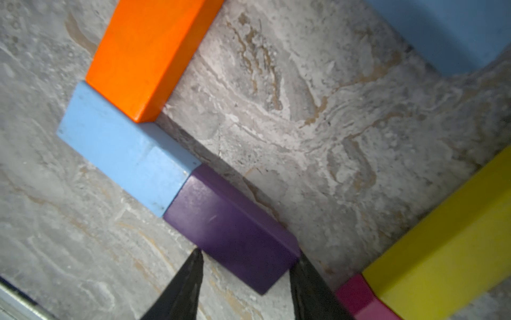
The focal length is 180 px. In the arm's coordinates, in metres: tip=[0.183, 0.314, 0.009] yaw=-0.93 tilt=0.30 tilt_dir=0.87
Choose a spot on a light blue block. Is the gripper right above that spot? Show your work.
Light blue block: at (141, 158)
Going straight down, the gripper lands at: (249, 259)
Error right in the image ≈ -0.048 m
Error up in the image ≈ 0.051 m
Image right, in the arm's axes = (cos(yaw), sin(yaw)) = (cos(-0.93), sin(-0.93)) = (0.598, -0.802)
Image up, in the arm's axes = (-sin(yaw), cos(yaw)) = (0.802, 0.598)
Move = error right * image right + error up * image up = -0.048 * (0.598, -0.802) + 0.051 * (0.802, 0.598) = (0.012, 0.069) m
Goal = tip + move = (0.183, 0.314) + (0.012, 0.069) = (0.195, 0.383) m
Length of the move = sqrt(0.012^2 + 0.069^2) = 0.070 m
Lined up (within 0.02 m)? 0.070 >= 0.02, so no
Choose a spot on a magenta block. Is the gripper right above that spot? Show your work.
Magenta block: at (355, 296)
Going straight down, the gripper lands at: (249, 259)
Error right in the image ≈ 0.053 m
Error up in the image ≈ -0.011 m
Image right, in the arm's axes = (cos(yaw), sin(yaw)) = (cos(-0.93), sin(-0.93)) = (0.598, -0.802)
Image up, in the arm's axes = (-sin(yaw), cos(yaw)) = (0.802, 0.598)
Move = error right * image right + error up * image up = 0.053 * (0.598, -0.802) + (-0.011) * (0.802, 0.598) = (0.023, -0.049) m
Goal = tip + move = (0.183, 0.314) + (0.023, -0.049) = (0.206, 0.265) m
Length of the move = sqrt(0.023^2 + (-0.049)^2) = 0.054 m
Lined up (within 0.02 m)? 0.054 >= 0.02, so no
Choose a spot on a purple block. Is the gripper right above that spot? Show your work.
Purple block: at (210, 212)
Going straight down, the gripper lands at: (249, 259)
Error right in the image ≈ -0.018 m
Error up in the image ≈ 0.028 m
Image right, in the arm's axes = (cos(yaw), sin(yaw)) = (cos(-0.93), sin(-0.93)) = (0.598, -0.802)
Image up, in the arm's axes = (-sin(yaw), cos(yaw)) = (0.802, 0.598)
Move = error right * image right + error up * image up = -0.018 * (0.598, -0.802) + 0.028 * (0.802, 0.598) = (0.012, 0.031) m
Goal = tip + move = (0.183, 0.314) + (0.012, 0.031) = (0.195, 0.345) m
Length of the move = sqrt(0.012^2 + 0.031^2) = 0.033 m
Lined up (within 0.02 m)? 0.033 >= 0.02, so no
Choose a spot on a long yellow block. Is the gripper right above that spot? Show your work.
Long yellow block: at (448, 261)
Going straight down, the gripper lands at: (249, 259)
Error right in the image ≈ 0.082 m
Error up in the image ≈ 0.015 m
Image right, in the arm's axes = (cos(yaw), sin(yaw)) = (cos(-0.93), sin(-0.93)) = (0.598, -0.802)
Image up, in the arm's axes = (-sin(yaw), cos(yaw)) = (0.802, 0.598)
Move = error right * image right + error up * image up = 0.082 * (0.598, -0.802) + 0.015 * (0.802, 0.598) = (0.061, -0.057) m
Goal = tip + move = (0.183, 0.314) + (0.061, -0.057) = (0.244, 0.257) m
Length of the move = sqrt(0.061^2 + (-0.057)^2) = 0.083 m
Lined up (within 0.02 m)? 0.083 >= 0.02, so no
